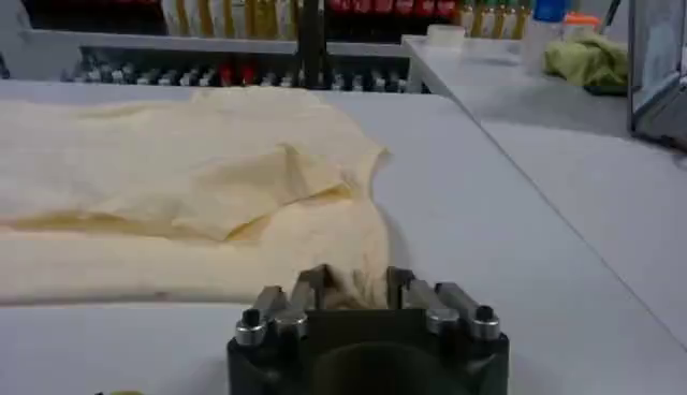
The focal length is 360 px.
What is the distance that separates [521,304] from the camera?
22.4 centimetres

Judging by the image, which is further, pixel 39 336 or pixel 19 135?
pixel 19 135

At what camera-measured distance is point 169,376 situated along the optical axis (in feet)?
0.570

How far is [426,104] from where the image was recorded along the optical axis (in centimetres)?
53.2

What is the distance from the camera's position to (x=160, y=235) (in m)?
0.262

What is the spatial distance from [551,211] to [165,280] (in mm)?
311

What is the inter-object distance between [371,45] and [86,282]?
3.757ft

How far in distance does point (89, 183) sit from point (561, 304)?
0.381 meters

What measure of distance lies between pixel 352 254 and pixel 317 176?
9.3 centimetres

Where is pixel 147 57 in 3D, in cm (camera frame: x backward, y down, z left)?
(-137.5, -57.3, 78.2)

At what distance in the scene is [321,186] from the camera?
0.307 m

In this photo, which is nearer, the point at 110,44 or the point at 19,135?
the point at 19,135

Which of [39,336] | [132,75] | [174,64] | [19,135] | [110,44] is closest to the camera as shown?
[39,336]

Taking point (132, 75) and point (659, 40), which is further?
point (132, 75)

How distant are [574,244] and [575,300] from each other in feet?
0.213

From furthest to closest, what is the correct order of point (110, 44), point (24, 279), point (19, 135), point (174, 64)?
1. point (174, 64)
2. point (110, 44)
3. point (19, 135)
4. point (24, 279)

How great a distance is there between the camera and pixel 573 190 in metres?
0.348

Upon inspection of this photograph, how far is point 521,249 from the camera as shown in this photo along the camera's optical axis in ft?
0.881

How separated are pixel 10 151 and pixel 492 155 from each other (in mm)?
497

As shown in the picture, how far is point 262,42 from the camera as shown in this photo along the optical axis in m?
1.172

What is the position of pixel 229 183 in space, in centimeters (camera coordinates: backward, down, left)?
(-29.4, -1.8, 9.8)

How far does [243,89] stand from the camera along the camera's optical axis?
53.2cm

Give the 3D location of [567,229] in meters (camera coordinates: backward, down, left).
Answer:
(-0.295, 0.021, -0.183)
